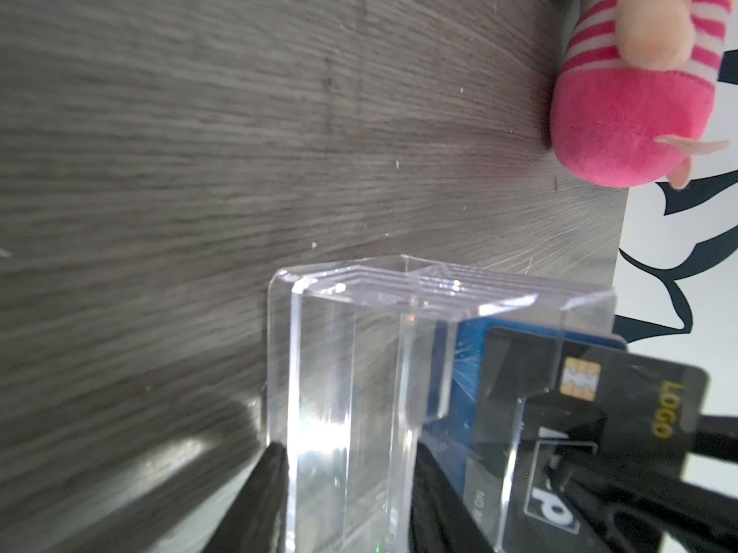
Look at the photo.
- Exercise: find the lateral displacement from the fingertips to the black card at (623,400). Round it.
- 3 inches right
